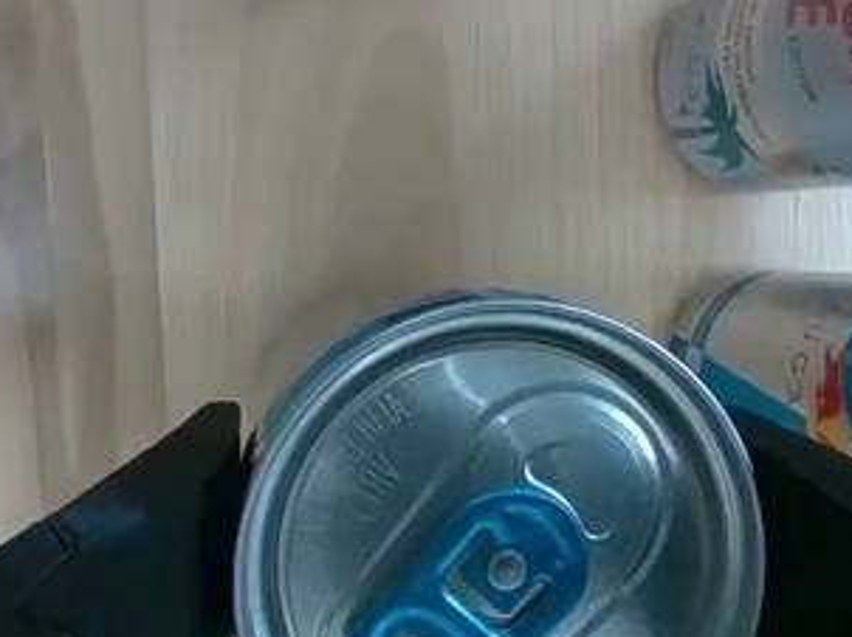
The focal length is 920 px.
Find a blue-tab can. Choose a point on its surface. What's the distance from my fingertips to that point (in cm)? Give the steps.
Where the fingertips would meet: at (504, 455), depth ≈ 10.9 cm
Blue-tab can: at (497, 542), depth ≈ 8.7 cm
Ahead = object depth - fingertip depth = 8.7 - 10.9 = -2.2 cm
Right of the fingertips ≈ -0.3 cm
Down from the fingertips ≈ 0.5 cm
Total distance = √(ahead² + right² + down²) = √((-2.2)² + (-0.3)² + 0.5²) = 2.3 cm
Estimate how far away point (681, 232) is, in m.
0.241
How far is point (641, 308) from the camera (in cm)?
23.9
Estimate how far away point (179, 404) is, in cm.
21.1
